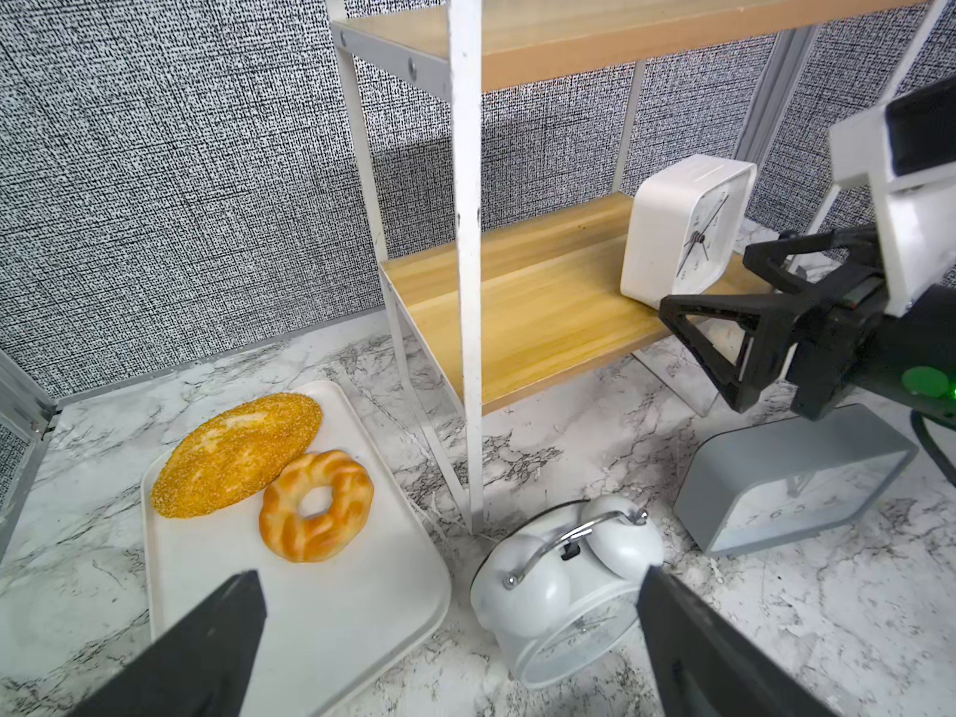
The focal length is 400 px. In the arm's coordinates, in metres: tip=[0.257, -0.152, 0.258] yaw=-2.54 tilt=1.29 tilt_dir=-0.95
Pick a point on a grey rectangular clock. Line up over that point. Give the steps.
Grey rectangular clock: at (788, 485)
Where the gripper would land: below the image
Offset right in the image: about 0.228 m
Offset up in the image: about 0.114 m
Image right, in the arm's axes = (cos(yaw), sin(yaw)) = (cos(-2.54), sin(-2.54)) = (-0.824, -0.566)
Image up, in the arm's axes = (-sin(yaw), cos(yaw)) = (0.566, -0.824)
Move = offset right * image right + offset up * image up = 0.228 * (-0.824, -0.566) + 0.114 * (0.566, -0.824) = (-0.123, -0.223) m
Target = tip + move = (0.257, -0.152) + (-0.123, -0.223) = (0.134, -0.375) m
Distance to move = sqrt((-0.123)^2 + (-0.223)^2) = 0.255 m
Lined up before the move (within 0.02 m)? 0.255 >= 0.02, so no
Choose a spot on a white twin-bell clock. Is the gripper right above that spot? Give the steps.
White twin-bell clock: at (564, 590)
Where the gripper would land: below the image
Offset right in the image: about 0.057 m
Offset up in the image: about 0.044 m
Image right, in the arm's axes = (cos(yaw), sin(yaw)) = (cos(-2.54), sin(-2.54)) = (-0.824, -0.566)
Image up, in the arm's axes = (-sin(yaw), cos(yaw)) = (0.566, -0.824)
Move = offset right * image right + offset up * image up = 0.057 * (-0.824, -0.566) + 0.044 * (0.566, -0.824) = (-0.022, -0.069) m
Target = tip + move = (0.257, -0.152) + (-0.022, -0.069) = (0.235, -0.221) m
Distance to move = sqrt((-0.022)^2 + (-0.069)^2) = 0.072 m
Lined up (within 0.02 m)? 0.072 >= 0.02, so no
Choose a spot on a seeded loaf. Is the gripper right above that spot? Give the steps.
Seeded loaf: at (235, 455)
Where the gripper would land: below the image
Offset right in the image: about -0.206 m
Offset up in the image: about 0.185 m
Image right, in the arm's axes = (cos(yaw), sin(yaw)) = (cos(-2.54), sin(-2.54)) = (-0.824, -0.566)
Image up, in the arm's axes = (-sin(yaw), cos(yaw)) = (0.566, -0.824)
Move = offset right * image right + offset up * image up = -0.206 * (-0.824, -0.566) + 0.185 * (0.566, -0.824) = (0.274, -0.036) m
Target = tip + move = (0.257, -0.152) + (0.274, -0.036) = (0.531, -0.188) m
Distance to move = sqrt(0.274^2 + (-0.036)^2) = 0.276 m
Lined up (within 0.02 m)? 0.276 >= 0.02, so no
